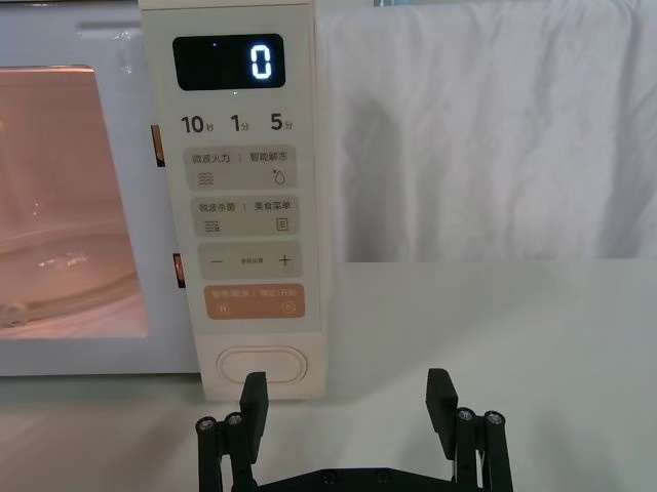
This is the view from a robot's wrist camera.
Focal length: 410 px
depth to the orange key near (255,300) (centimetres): 24.0
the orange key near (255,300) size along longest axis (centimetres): 5.9
